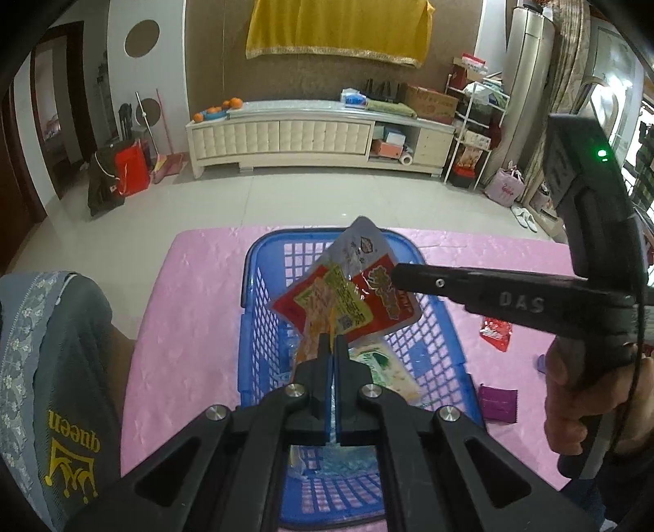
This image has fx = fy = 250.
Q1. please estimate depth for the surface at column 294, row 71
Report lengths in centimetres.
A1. 124.4 cm.

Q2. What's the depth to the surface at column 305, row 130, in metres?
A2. 1.295 m.

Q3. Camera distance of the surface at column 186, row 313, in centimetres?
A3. 31.9 cm.

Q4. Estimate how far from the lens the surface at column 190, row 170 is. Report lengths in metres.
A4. 1.471 m.

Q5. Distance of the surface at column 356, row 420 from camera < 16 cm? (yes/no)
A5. Yes.

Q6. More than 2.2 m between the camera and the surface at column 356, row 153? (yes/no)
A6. No.

